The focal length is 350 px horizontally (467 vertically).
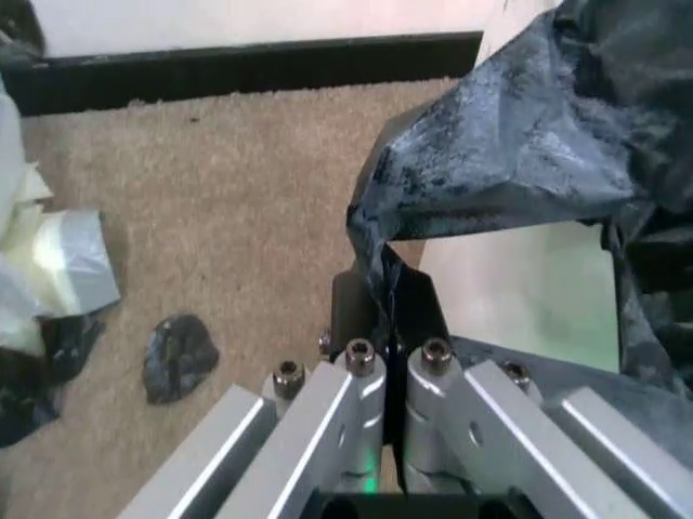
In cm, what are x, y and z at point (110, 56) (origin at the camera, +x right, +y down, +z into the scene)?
(-26.3, -17.7, 40.0)

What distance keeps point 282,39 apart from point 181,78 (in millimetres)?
129

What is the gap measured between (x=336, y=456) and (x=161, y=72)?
1.488ft

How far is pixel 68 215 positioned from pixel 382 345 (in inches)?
12.93

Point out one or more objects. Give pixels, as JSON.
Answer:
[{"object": "bin wall", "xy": [520, 287]}]

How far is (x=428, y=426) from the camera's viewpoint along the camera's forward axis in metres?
0.090

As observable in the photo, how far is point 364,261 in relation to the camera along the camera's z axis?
11.7 cm

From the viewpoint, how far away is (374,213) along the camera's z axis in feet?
0.373

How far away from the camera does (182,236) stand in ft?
1.214

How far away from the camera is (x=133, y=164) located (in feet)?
1.313

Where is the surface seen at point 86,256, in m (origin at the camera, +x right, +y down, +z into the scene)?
(-0.217, -0.004, 0.298)

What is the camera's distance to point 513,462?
0.220ft

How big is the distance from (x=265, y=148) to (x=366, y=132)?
0.424ft

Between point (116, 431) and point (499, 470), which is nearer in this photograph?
point (499, 470)

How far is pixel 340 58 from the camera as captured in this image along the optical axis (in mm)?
461

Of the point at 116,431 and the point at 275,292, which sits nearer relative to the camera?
the point at 116,431

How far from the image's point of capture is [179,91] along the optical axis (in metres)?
0.439

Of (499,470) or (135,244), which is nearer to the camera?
(499,470)
